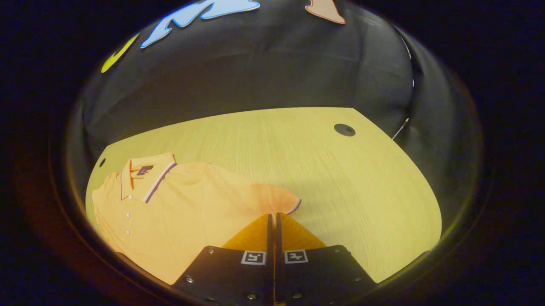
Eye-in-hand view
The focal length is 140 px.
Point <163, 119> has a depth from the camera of 31 cm.
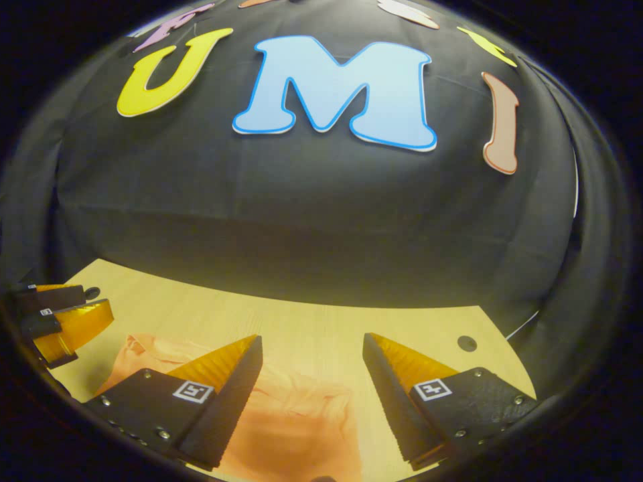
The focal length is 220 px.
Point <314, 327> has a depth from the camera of 35 cm.
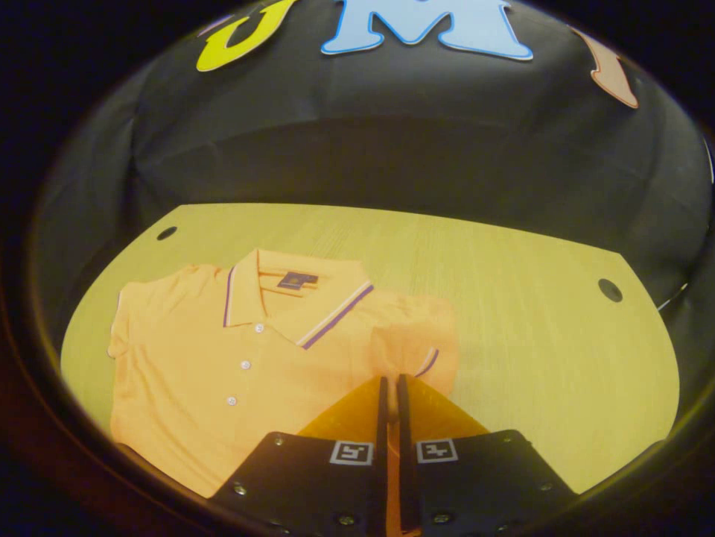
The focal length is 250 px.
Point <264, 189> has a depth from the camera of 44 cm.
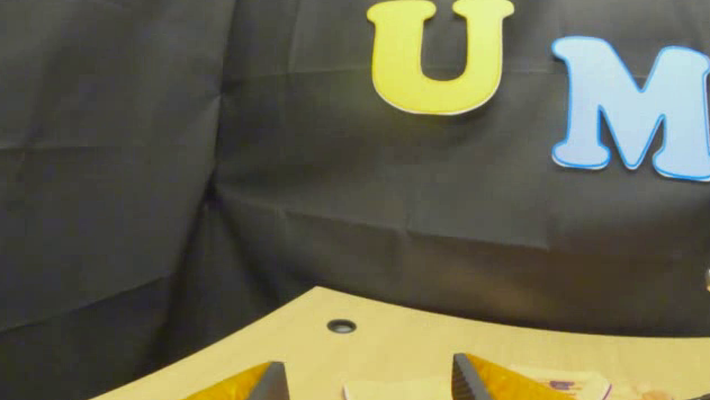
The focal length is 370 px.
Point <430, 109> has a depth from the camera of 78 cm.
